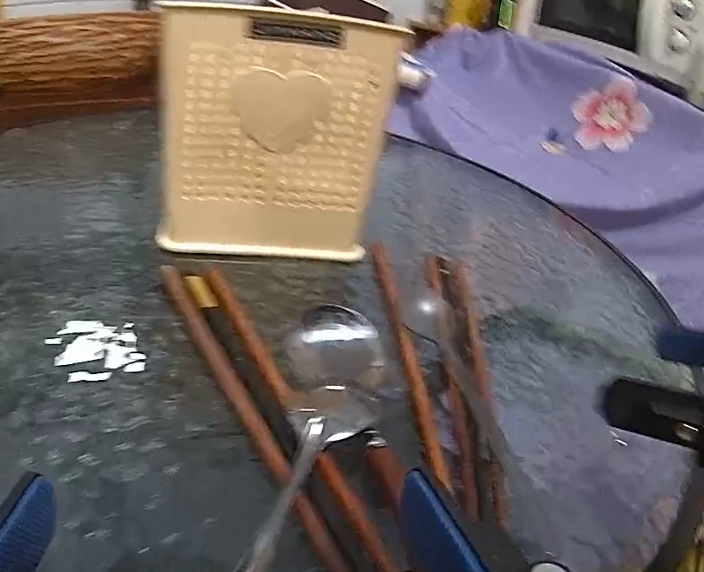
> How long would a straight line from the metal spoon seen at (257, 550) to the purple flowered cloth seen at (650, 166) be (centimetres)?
86.1 centimetres
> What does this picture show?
Chopsticks and metal spoons lie on a textured glass table in front of a cream plastic holder, with gripper parts visible at the edges.
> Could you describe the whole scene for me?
A round, textured glass table holds several wooden chopsticks and shiny metal spoons, with a cream plastic container bearing a heart design standing behind them. Beyond the table are a purple cloth with a pink flower, part of a white appliance and something brown and woven. Blue and black gripper parts poke in along the bottom and right edges.
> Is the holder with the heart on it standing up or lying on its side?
Standing upright
